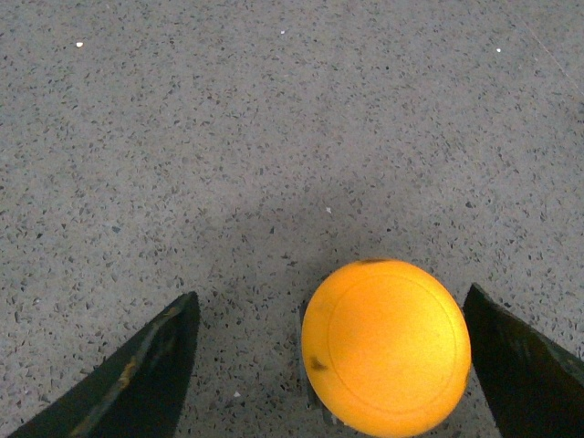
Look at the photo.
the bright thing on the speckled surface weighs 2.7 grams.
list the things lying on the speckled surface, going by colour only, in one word orange
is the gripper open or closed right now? the gripper is open.
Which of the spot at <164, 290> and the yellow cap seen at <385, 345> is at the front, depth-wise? The yellow cap seen at <385, 345>.
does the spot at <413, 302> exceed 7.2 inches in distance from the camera Nope.
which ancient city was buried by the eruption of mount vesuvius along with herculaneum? it was pompeii.
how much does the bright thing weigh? it weighs 2.7 grams.
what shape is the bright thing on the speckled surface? it's round.
